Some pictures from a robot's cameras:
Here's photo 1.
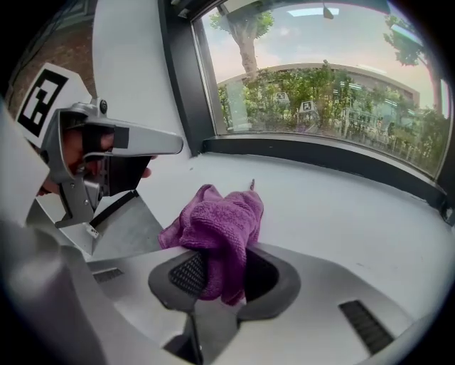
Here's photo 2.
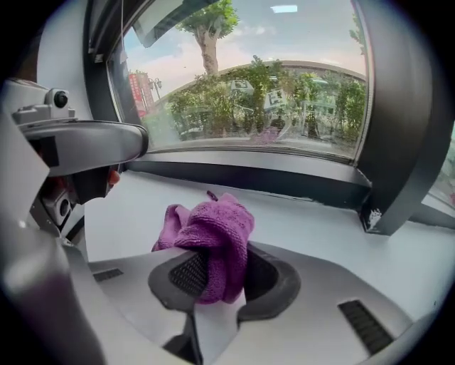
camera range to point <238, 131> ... 22.2 cm
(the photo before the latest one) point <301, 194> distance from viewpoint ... 15.9 cm
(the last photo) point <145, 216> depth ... 18.7 cm
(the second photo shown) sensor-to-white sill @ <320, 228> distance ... 11.5 cm
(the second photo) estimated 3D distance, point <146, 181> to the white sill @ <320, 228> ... 44.3 cm
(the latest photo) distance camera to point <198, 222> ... 8.1 cm
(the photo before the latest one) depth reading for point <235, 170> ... 25.8 cm
